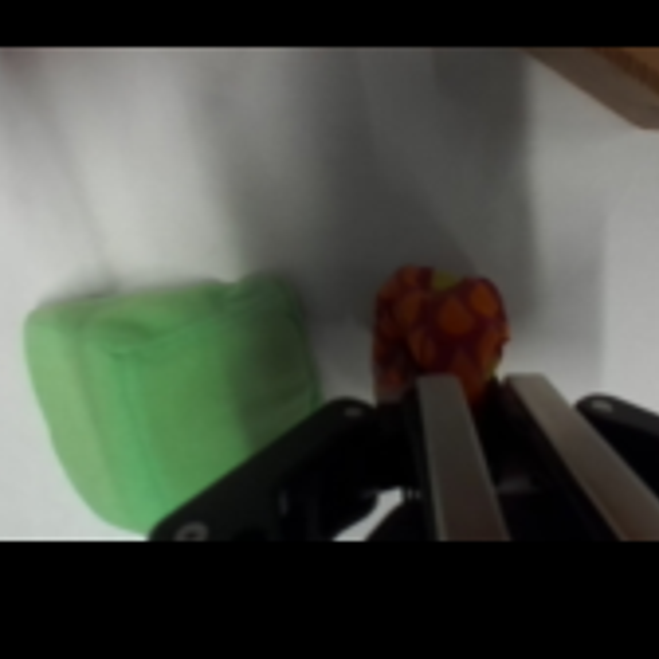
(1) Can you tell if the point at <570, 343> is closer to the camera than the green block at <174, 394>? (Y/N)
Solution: N
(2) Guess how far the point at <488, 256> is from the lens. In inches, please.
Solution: 6.5 inches
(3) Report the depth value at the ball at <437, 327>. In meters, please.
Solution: 0.128 meters
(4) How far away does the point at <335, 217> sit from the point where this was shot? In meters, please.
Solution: 0.161 meters
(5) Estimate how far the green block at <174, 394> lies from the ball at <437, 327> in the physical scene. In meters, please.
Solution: 0.080 meters
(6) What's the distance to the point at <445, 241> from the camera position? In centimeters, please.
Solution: 16.3 centimeters
